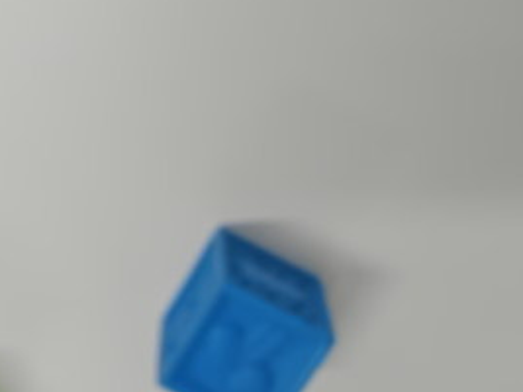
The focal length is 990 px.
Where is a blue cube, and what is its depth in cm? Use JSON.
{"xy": [245, 328], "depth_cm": 40.0}
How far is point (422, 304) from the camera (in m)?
0.451
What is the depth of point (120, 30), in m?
0.421
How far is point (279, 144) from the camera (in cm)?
43.3
